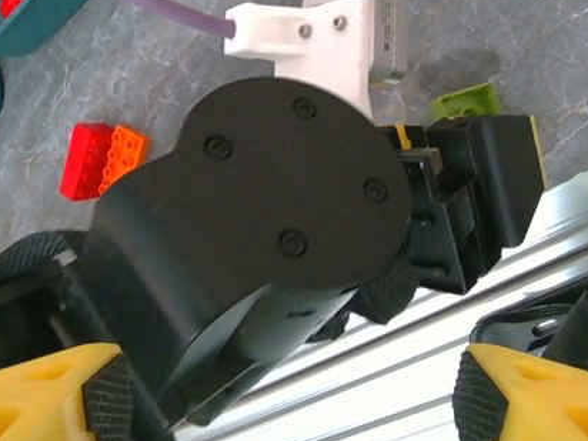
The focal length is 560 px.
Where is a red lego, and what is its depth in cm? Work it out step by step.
Position in the image: (87, 156)
Opposite edges: (76, 200), (95, 125)
Size in the image = √((95 - 76)² + (200 - 125)²) = 77 px
Actual size ≈ 6.5 cm
Depth = focal length × actual size / size in the image = 560 × 6.5 / 77 = 47.3 cm
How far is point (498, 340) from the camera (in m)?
0.328
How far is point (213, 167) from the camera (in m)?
0.119
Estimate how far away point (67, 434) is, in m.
0.069
